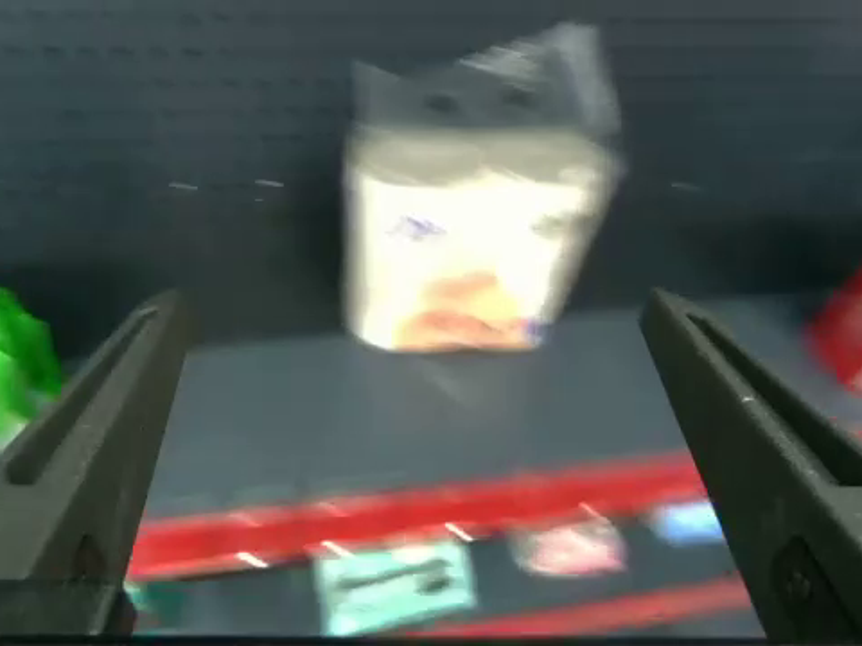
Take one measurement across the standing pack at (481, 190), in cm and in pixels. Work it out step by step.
True size ≈ 21.7 cm
Edge pixels: (480, 52), (484, 348)
Size in pixels = √((484 - 480)² + (348 - 52)²) = 296 px
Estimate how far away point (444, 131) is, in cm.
36.6
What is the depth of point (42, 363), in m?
0.401
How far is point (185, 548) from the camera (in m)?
0.382
